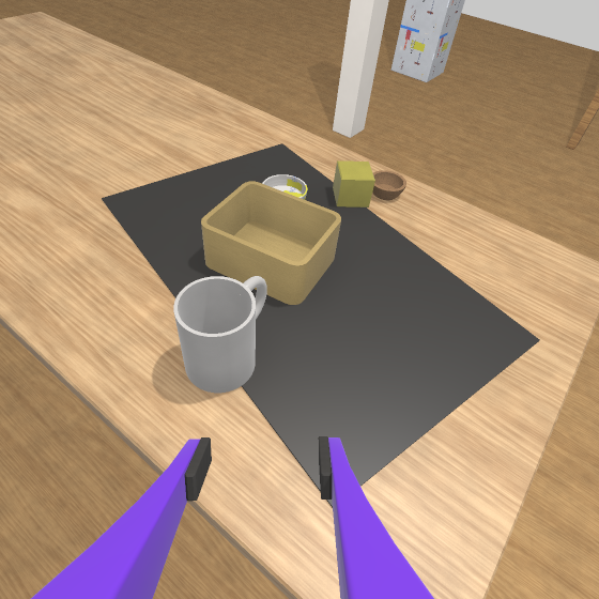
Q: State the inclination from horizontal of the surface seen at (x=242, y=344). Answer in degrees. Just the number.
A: 90
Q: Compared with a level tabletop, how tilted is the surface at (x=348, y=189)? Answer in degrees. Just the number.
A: 90
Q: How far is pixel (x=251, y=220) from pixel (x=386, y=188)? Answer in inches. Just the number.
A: 7.6
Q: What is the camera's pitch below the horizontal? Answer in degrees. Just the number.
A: 47
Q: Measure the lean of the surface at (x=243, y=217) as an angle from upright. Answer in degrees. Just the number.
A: 1
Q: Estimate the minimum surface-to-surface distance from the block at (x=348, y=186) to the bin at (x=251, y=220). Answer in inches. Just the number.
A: 3.4
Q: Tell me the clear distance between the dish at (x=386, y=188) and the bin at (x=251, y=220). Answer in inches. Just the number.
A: 5.3
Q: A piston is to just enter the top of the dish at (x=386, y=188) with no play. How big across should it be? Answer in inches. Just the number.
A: 1.7
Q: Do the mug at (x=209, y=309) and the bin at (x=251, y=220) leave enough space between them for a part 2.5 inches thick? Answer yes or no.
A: No.
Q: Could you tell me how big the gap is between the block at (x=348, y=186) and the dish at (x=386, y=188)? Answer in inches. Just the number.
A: 0.2
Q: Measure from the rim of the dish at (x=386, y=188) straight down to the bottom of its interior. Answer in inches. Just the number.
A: 0.6
